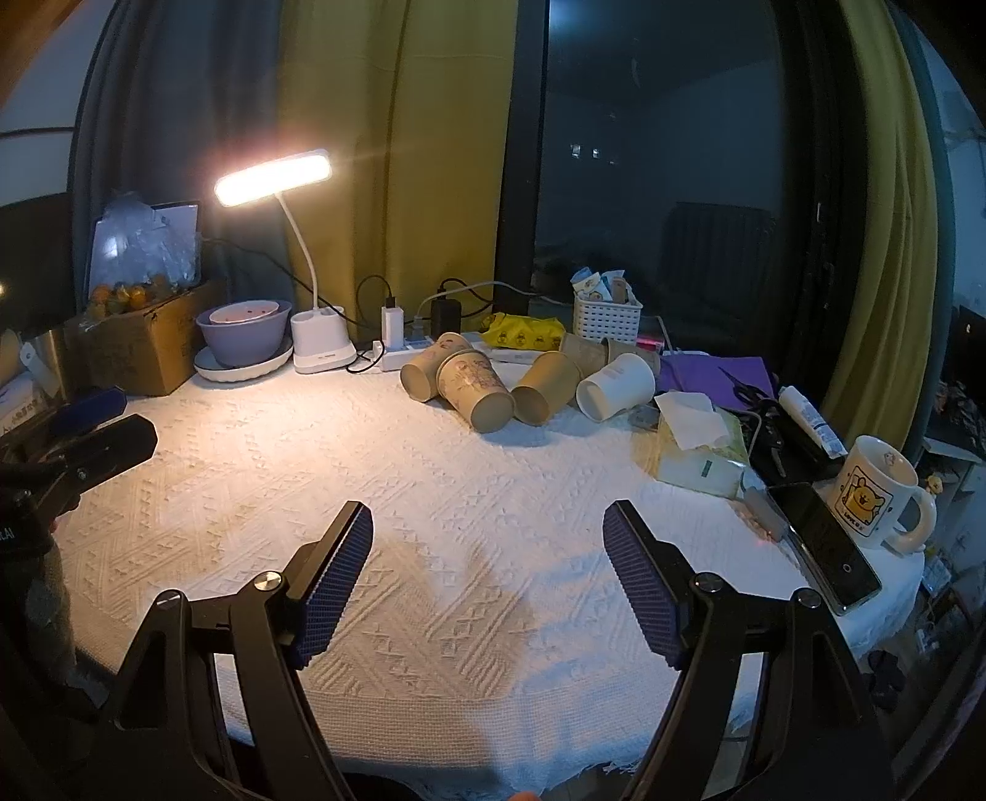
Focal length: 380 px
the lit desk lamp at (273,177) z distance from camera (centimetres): 34.6
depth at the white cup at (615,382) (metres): 0.425
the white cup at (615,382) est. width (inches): 2.3
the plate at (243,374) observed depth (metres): 0.454
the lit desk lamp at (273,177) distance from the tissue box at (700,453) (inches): 22.2
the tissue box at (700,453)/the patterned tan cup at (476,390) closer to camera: tissue box
